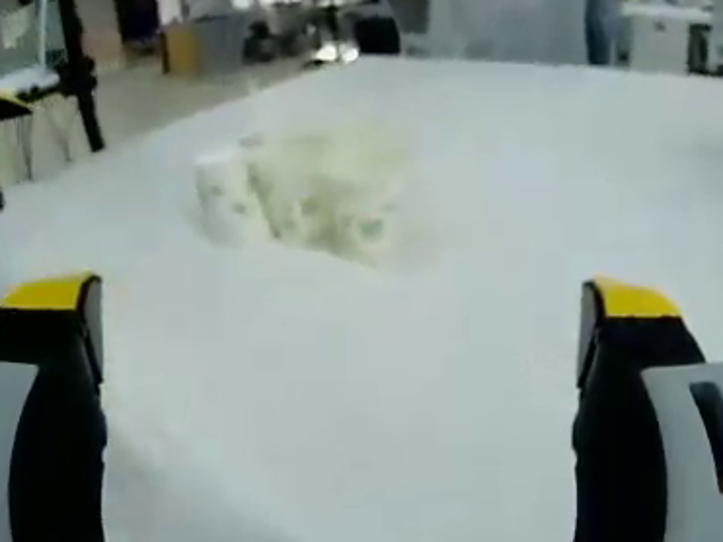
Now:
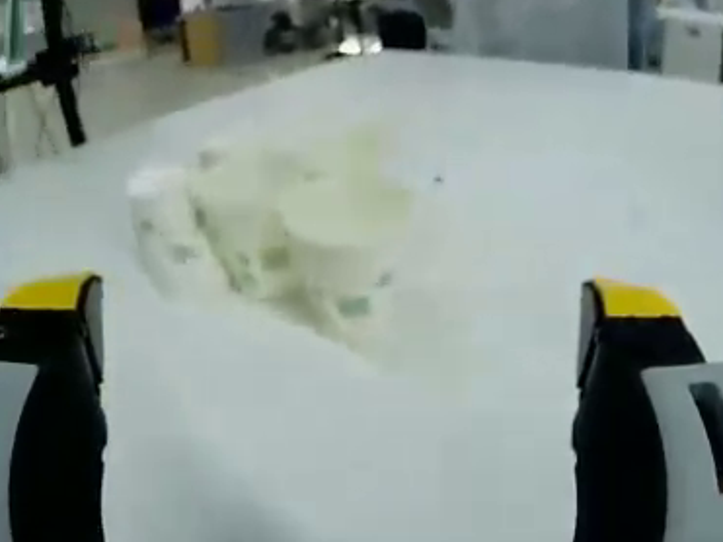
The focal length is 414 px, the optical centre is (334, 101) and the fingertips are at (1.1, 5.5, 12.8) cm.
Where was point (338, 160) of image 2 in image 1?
[333, 163]
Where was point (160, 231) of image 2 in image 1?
[225, 195]
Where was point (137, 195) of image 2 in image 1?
[204, 164]
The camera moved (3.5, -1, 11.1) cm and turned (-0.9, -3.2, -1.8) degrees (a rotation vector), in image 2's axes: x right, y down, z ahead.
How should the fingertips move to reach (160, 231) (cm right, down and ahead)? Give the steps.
Same point in image 1: (225, 195)
Lens distortion: too large to triangulate
Depth ≈ 23.9 cm
Right of the camera ≈ -11.1 cm
Down from the camera ≈ 8.3 cm
From the fingertips = (right, down, depth) - fingertips = (-11.1, 8.3, 23.9) - (1.1, 5.5, 12.8) = (-12.2, 2.8, 11.1) cm
Between the fingers? no
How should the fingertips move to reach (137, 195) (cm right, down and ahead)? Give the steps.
Same point in image 1: (204, 164)
Lens distortion: too large to triangulate
Depth ≈ 23.6 cm
Right of the camera ≈ -12.5 cm
Down from the camera ≈ 6.0 cm
From the fingertips = (right, down, depth) - fingertips = (-12.5, 6.0, 23.6) - (1.1, 5.5, 12.8) = (-13.6, 0.5, 10.8) cm
Between the fingers? no
